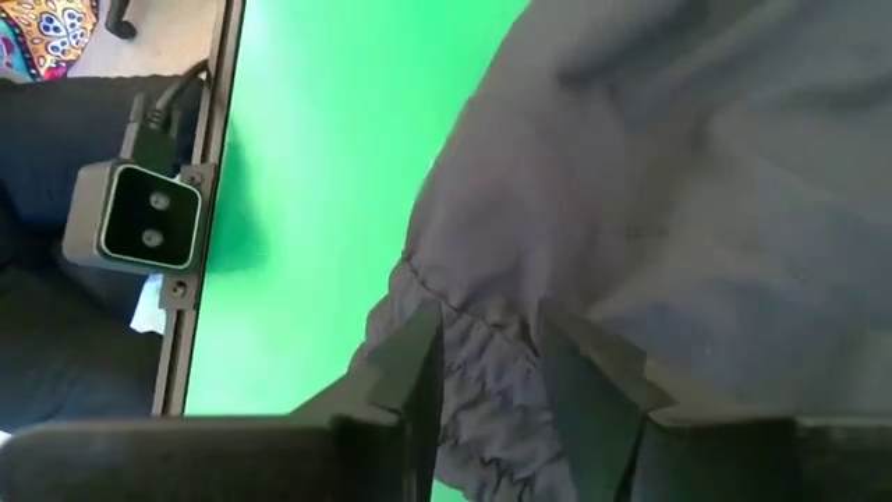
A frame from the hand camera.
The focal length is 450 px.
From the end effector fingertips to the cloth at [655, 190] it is 4.2 in.
